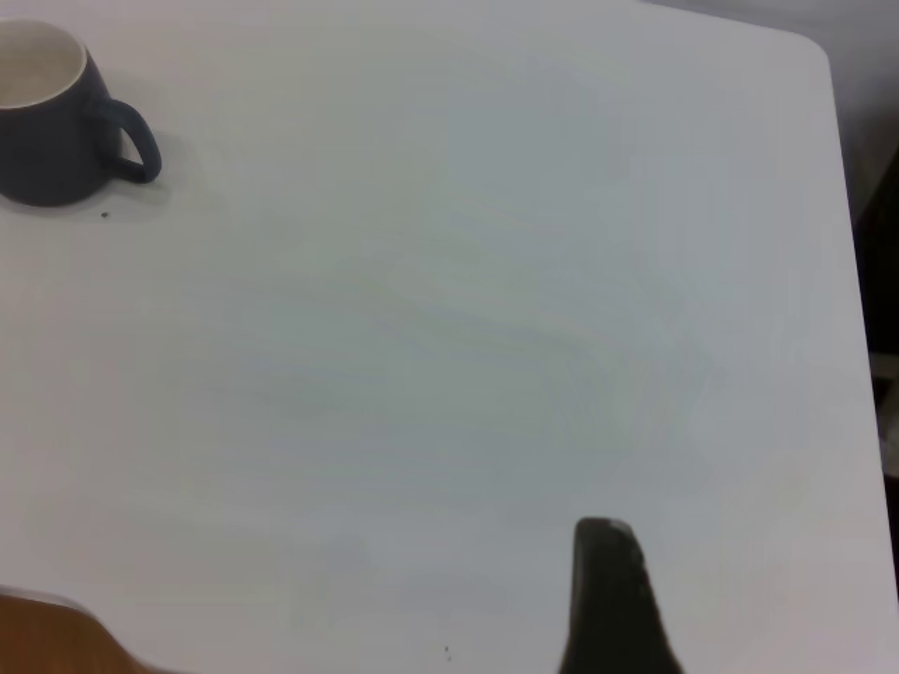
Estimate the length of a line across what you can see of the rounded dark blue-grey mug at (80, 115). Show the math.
Real span ~ 9.9 cm
Edge pixels: (80, 42), (80, 200)
Apparent span = 200 - 42 = 158 px
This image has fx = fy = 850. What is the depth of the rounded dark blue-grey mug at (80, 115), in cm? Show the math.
Distance = focal length * real span / apparent span = 850 * 9.9 / 158 = 53.3 cm
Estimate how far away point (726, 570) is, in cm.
48.8
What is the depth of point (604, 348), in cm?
55.6
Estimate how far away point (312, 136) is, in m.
0.62
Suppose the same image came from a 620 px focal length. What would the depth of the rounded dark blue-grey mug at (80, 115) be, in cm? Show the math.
Distance = focal length * real span / apparent span = 620 * 9.9 / 158 = 38.8 cm
